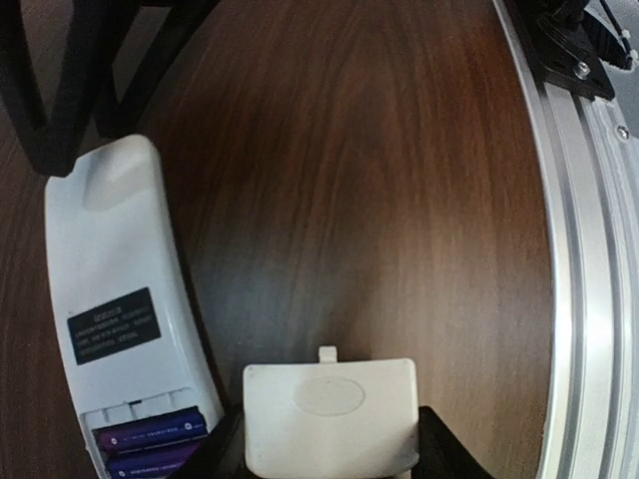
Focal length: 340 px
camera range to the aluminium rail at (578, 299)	12.3cm.
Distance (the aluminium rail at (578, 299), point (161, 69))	20.2cm.
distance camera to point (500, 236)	12.9cm.
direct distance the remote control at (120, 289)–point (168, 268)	1.9cm.
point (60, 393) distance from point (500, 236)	19.7cm.
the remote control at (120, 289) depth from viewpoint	9.6cm.
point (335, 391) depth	8.6cm.
